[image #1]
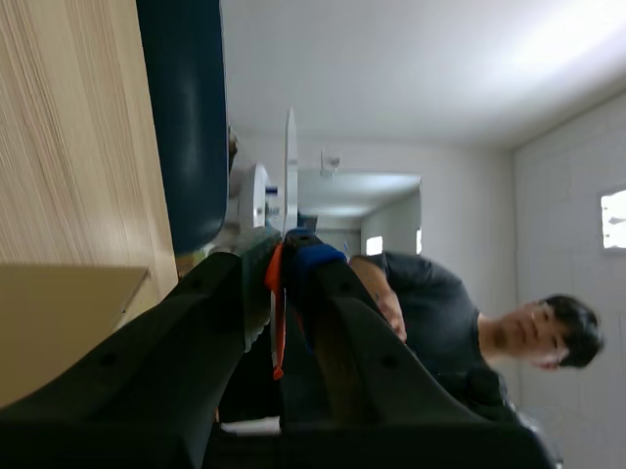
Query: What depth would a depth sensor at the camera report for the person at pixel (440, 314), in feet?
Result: 3.6 ft
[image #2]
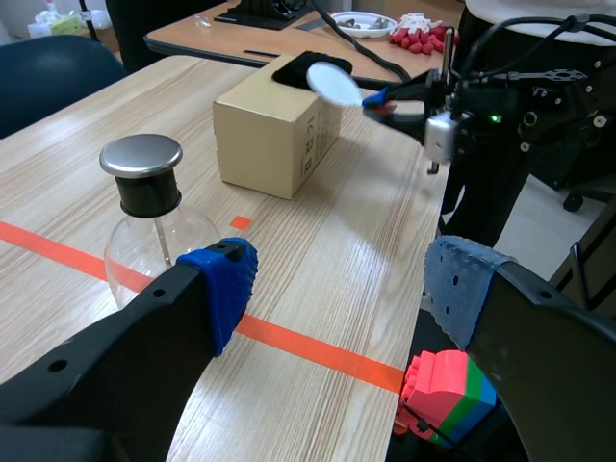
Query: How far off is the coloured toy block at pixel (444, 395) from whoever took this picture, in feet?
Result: 0.8 ft
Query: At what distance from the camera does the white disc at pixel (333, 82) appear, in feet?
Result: 1.4 ft
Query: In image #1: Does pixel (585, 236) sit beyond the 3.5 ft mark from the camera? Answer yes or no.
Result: Yes
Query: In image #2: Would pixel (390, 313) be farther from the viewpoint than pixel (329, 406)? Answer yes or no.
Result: Yes
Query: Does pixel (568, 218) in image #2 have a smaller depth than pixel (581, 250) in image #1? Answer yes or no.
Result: Yes
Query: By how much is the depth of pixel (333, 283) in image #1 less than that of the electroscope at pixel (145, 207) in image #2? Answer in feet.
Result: 0.5 ft
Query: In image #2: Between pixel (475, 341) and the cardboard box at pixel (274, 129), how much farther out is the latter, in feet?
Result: 1.0 ft
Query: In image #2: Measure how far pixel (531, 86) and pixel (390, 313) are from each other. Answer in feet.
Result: 0.9 ft
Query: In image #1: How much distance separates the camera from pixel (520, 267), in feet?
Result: 8.6 ft
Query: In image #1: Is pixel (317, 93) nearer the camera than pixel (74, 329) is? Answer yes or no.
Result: No
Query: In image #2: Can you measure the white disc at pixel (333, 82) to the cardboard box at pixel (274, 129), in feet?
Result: 0.3 ft
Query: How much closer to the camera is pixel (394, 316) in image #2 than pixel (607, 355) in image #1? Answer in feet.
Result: 5.1 ft
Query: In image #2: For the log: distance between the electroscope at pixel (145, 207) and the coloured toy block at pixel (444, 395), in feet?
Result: 0.8 ft
